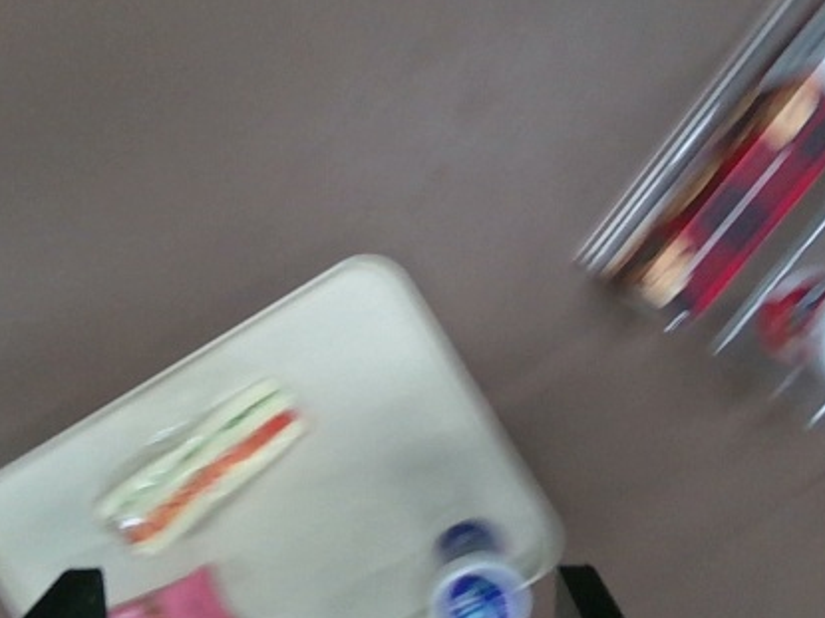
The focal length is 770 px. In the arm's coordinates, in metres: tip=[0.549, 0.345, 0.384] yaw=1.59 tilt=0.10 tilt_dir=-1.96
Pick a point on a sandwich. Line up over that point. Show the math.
Sandwich: at (203, 463)
Spot straight below the gripper: (424, 335)
Offset right in the picture ≈ -0.158 m
Offset up in the picture ≈ -0.086 m
Picture right, in the arm's axes = (cos(yaw), sin(yaw)) = (cos(1.59), sin(1.59)) = (-0.019, 1.000)
Picture up, in the arm's axes = (-sin(yaw), cos(yaw)) = (-1.000, -0.019)
Move = offset right × picture right + offset up × picture up = -0.158 × (-0.019, 1.000) + (-0.086) × (-1.000, -0.019) = (0.089, -0.156) m
New position = tip + move = (0.549, 0.345) + (0.089, -0.156) = (0.638, 0.189) m
Distance to move = √(0.089² + (-0.156)²) = 0.180 m
Lined up before the move (within 0.02 m)? 0.180 ≥ 0.02, so no
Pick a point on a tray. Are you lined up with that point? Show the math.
Tray: at (378, 430)
Spot straight below the gripper: (424, 335)
Offset right in the picture ≈ -0.034 m
Offset up in the picture ≈ -0.067 m
Picture right, in the arm's axes = (cos(yaw), sin(yaw)) = (cos(1.59), sin(1.59)) = (-0.019, 1.000)
Picture up, in the arm's axes = (-sin(yaw), cos(yaw)) = (-1.000, -0.019)
Move = offset right × picture right + offset up × picture up = -0.034 × (-0.019, 1.000) + (-0.067) × (-1.000, -0.019) = (0.068, -0.033) m
New position = tip + move = (0.549, 0.345) + (0.068, -0.033) = (0.617, 0.312) m
Distance to move = √(0.068² + (-0.033)²) = 0.076 m
Lined up (within 0.02 m)? 0.076 ≥ 0.02, so no
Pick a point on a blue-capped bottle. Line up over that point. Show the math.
Blue-capped bottle: at (480, 599)
Spot straight below the gripper: (424, 335)
Offset right in the picture ≈ 0.035 m
Offset up in the picture ≈ -0.156 m
Picture right, in the arm's axes = (cos(yaw), sin(yaw)) = (cos(1.59), sin(1.59)) = (-0.019, 1.000)
Picture up, in the arm's axes = (-sin(yaw), cos(yaw)) = (-1.000, -0.019)
Move = offset right × picture right + offset up × picture up = 0.035 × (-0.019, 1.000) + (-0.156) × (-1.000, -0.019) = (0.155, 0.038) m
New position = tip + move = (0.549, 0.345) + (0.155, 0.038) = (0.704, 0.383) m
Distance to move = √(0.155² + 0.038²) = 0.160 m
Lined up before the move (within 0.02 m)? 0.160 ≥ 0.02, so no
